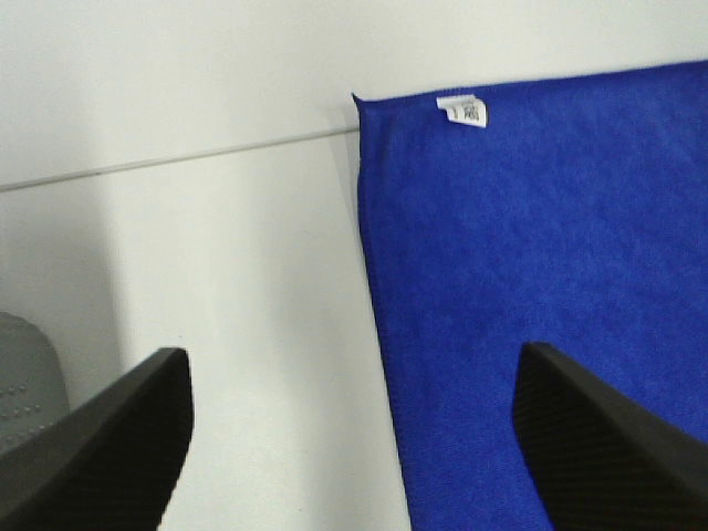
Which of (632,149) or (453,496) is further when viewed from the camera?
(632,149)

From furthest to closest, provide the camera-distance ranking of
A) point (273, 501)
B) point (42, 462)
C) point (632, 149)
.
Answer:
point (632, 149) > point (273, 501) > point (42, 462)

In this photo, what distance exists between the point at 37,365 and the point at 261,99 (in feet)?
0.65

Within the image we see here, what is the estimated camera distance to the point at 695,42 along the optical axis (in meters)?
0.38

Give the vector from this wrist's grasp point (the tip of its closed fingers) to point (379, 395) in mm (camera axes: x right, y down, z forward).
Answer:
(17, 60, 206)

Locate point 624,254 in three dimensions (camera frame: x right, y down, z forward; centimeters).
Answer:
(17.3, 0.9, 35.0)

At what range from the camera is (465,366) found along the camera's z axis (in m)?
0.33

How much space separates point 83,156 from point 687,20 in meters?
0.41

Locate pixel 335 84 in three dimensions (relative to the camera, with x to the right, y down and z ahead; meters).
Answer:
(-0.011, -0.102, 0.356)

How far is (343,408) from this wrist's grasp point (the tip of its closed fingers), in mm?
215

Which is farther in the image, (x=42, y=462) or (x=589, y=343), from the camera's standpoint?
(x=589, y=343)

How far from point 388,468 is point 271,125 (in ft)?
0.72

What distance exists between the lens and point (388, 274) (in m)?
0.34

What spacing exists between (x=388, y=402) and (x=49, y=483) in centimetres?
27.3

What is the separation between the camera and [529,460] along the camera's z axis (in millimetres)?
114

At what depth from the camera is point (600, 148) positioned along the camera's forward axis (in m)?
0.36

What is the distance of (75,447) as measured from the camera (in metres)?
0.08

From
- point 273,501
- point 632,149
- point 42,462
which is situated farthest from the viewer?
point 632,149

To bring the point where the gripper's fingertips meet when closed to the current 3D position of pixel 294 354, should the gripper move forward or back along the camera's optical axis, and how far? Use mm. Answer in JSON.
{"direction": "forward", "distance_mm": 207}

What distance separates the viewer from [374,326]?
33.3 centimetres

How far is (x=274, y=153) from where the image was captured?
1.137ft

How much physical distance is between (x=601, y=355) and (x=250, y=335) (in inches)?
8.47

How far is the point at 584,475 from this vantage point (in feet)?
0.30

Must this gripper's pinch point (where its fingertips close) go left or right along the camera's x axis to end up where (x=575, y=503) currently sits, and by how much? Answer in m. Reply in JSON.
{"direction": "right", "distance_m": 0.039}

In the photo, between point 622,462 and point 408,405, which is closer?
point 622,462

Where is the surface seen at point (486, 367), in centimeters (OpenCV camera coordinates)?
(8.2, 7.7, 33.3)

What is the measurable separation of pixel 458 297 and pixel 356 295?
63mm
